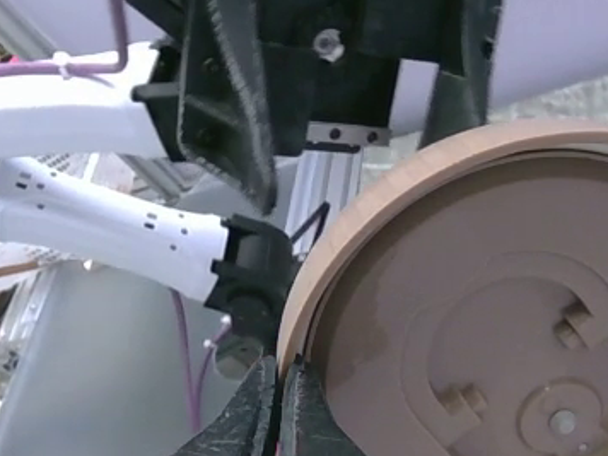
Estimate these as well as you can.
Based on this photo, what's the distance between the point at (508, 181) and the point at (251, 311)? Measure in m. Roughly 0.462 meters.
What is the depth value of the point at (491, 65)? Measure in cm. I'd say 30.7 centimeters.
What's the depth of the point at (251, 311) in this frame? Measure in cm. Approximately 58.3 centimeters.
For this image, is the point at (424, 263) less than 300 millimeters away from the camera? Yes.
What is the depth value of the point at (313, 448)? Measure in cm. Roughly 9.1 centimeters from the viewpoint.
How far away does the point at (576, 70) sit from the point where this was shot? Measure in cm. I'd estimate 73.0 centimeters.
